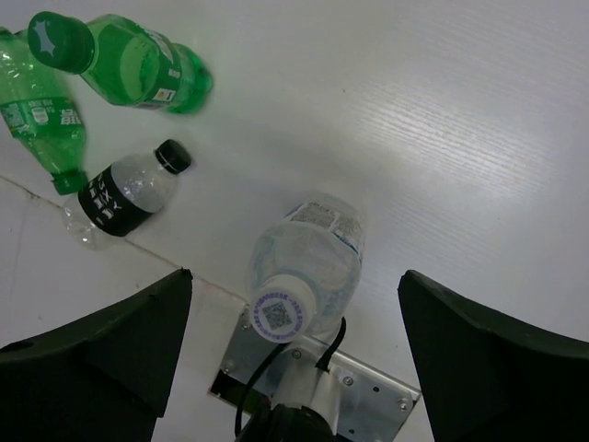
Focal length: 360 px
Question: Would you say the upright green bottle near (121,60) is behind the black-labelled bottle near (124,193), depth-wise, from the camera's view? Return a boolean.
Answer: false

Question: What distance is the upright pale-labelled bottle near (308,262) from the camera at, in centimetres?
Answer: 19.5

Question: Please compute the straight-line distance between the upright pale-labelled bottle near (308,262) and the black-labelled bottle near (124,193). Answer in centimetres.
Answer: 21.9

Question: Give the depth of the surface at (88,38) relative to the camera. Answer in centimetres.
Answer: 21.4

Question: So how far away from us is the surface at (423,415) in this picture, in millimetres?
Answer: 372

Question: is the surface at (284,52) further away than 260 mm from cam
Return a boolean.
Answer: true

